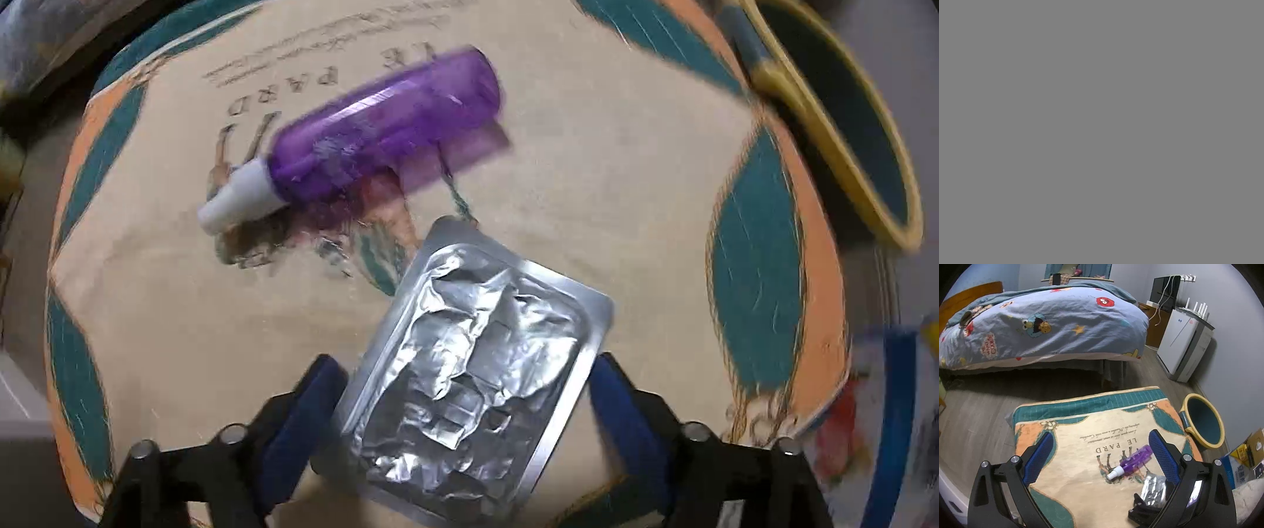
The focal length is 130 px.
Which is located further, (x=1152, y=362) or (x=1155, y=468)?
(x=1152, y=362)

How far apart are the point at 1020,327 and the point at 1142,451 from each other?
66.1cm

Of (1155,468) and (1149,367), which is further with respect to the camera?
(1149,367)

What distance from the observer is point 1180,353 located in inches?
30.80

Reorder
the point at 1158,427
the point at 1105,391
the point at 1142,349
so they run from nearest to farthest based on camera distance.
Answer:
the point at 1158,427 → the point at 1142,349 → the point at 1105,391

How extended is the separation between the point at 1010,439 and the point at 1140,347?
2.321ft

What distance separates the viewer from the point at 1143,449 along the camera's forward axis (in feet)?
0.896

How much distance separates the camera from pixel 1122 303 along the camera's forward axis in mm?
418

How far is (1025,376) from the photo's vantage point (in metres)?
0.722

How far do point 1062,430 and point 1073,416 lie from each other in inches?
2.03

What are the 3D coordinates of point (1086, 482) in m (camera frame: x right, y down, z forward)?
(-0.033, 0.184, 0.227)

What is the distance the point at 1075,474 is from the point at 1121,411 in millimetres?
220

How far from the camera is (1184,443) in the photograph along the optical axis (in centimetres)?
31.3

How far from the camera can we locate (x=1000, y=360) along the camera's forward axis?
0.478 meters

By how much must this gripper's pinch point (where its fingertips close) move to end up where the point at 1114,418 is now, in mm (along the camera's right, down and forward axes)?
(38, 22, 221)

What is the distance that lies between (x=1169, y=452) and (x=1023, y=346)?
627 millimetres

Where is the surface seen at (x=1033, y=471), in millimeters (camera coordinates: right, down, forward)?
(-47, 51, 66)

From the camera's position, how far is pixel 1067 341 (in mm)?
451

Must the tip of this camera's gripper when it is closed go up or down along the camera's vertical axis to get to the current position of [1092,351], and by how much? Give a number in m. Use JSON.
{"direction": "up", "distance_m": 0.217}

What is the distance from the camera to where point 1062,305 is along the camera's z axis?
1.294ft

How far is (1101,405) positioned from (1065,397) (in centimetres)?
35.5

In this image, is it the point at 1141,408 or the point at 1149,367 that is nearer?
the point at 1141,408

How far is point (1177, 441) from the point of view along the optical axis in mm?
319

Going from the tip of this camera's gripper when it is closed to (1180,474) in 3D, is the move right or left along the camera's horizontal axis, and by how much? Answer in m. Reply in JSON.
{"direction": "right", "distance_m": 0.049}

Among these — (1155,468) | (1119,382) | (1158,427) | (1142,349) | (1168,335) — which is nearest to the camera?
(1155,468)

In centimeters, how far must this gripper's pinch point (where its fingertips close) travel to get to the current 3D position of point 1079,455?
17.8

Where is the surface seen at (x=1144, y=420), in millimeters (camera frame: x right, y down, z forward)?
(128, 66, 359)
